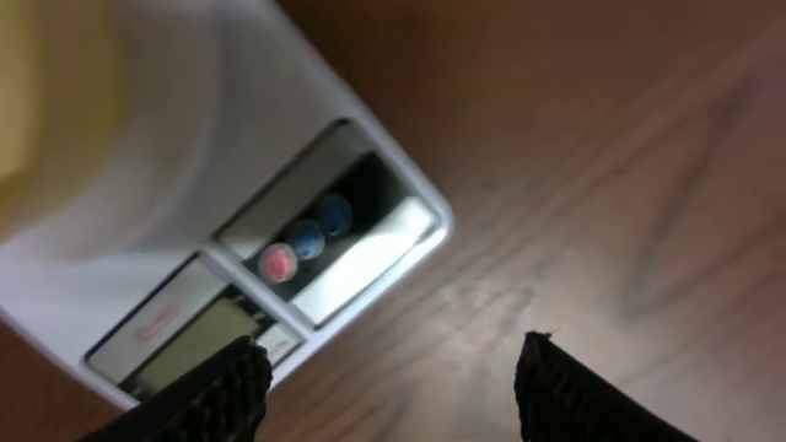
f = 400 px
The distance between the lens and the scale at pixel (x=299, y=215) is 147 millimeters.
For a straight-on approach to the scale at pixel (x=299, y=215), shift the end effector 35 millimeters left and 10 millimeters up.
